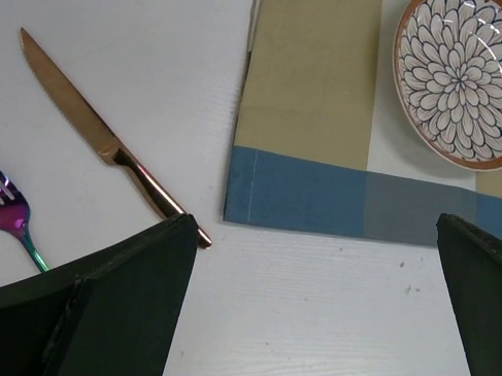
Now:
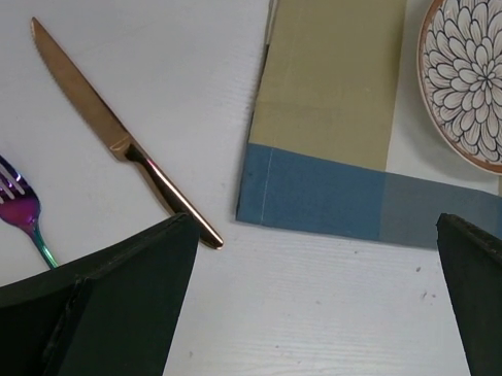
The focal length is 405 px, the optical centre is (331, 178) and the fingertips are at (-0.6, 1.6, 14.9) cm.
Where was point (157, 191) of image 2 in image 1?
[146, 193]
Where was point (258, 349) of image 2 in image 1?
[248, 347]
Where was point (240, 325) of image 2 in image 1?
[230, 323]
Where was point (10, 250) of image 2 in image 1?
[3, 254]
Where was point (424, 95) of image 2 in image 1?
[400, 96]
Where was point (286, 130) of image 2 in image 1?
[269, 133]
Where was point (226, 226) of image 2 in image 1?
[214, 226]
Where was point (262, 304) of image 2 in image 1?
[251, 302]
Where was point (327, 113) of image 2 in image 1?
[309, 116]
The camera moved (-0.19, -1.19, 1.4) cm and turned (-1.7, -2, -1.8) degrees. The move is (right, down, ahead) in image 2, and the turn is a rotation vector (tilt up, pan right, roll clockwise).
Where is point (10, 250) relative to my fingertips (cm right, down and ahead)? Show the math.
Match in image 1: (3, 254)
Lens distortion: small
Without the rotation = (3, 254) rotated by (1.7, 2, 1.8) degrees = (25, 230)
Disparity in y = 230 - 250 = -20 px
Pixels from centre = 230 - 178 = 52 px
Depth = (focal length * move down - pixels from centre * move ahead) / disparity = (405 * (-1.19) - 52 * 1.4) / (-20) = (-481.95 - 72.8) / (-20) = -554.75 / (-20) = 27.7 cm
Right of the camera ~ -22.3 cm
Down from the camera ~ 5.0 cm
From the fingertips = (right, down, depth) - fingertips = (-22.3, 5.0, 27.7) - (-0.6, 1.6, 14.9) = (-21.7, 3.4, 12.8) cm
Between the fingers? no
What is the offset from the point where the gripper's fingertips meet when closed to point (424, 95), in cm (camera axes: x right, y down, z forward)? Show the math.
Match in image 1: (400, 96)
Lens distortion: small
Without the rotation = (400, 96) rotated by (1.7, 2, 1.8) degrees = (418, 85)
Disparity in y = 85 - 95 = -10 px
Pixels from centre = 85 - 178 = -93 px
Depth = (focal length * move down - pixels from centre * move ahead) / disparity = (405 * (-1.19) - (-93) * 1.4) / (-10) = (-481.95 - (-130.2)) / (-10) = -351.75 / (-10) = 35.2 cm
Right of the camera = (x - centre x) * depth / focal length = (424 - 331) * 35.2 / 405 = 8.1 cm
Down from the camera = (y - centre y) * depth / focal length = (95 - 178) * 35.2 / 405 = -7.2 cm
From the fingertips = (right, down, depth) - fingertips = (8.1, -7.2, 35.2) - (-0.6, 1.6, 14.9) = (8.7, -8.8, 20.3) cm
Between the fingers? no
